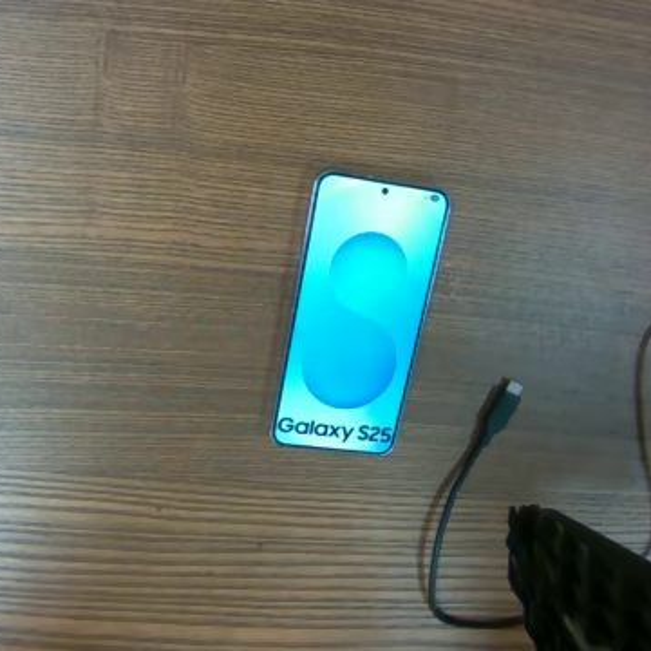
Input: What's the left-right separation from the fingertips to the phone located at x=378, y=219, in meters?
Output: 0.065 m right
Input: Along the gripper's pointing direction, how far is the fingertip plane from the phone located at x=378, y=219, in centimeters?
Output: 21.5 cm
